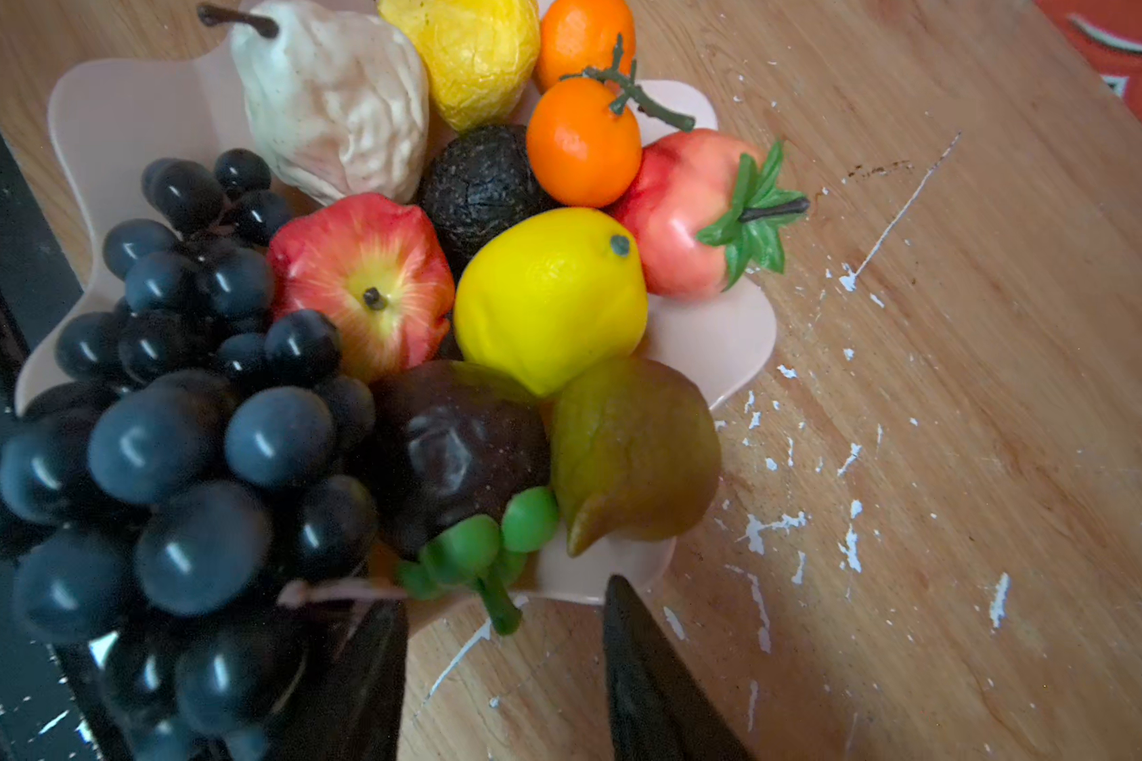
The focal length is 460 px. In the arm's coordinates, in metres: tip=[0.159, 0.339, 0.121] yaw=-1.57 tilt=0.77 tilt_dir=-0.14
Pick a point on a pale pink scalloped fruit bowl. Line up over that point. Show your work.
Pale pink scalloped fruit bowl: at (105, 103)
Where the gripper would land: (489, 579)
Error right in the picture ≈ -0.127 m
Error up in the picture ≈ 0.136 m
Picture right, in the arm's axes = (cos(yaw), sin(yaw)) = (cos(-1.57), sin(-1.57)) = (0.001, -1.000)
Picture up, in the arm's axes = (-sin(yaw), cos(yaw)) = (1.000, 0.001)
Move = error right × picture right + error up × picture up = -0.127 × (0.001, -1.000) + 0.136 × (1.000, 0.001) = (0.136, 0.127) m
Goal = tip + move = (0.159, 0.339) + (0.136, 0.127) = (0.295, 0.466) m
Distance to move = √(0.136² + 0.127²) = 0.186 m
Already lined up (within 0.02 m)? 0.186 ≥ 0.02, so no
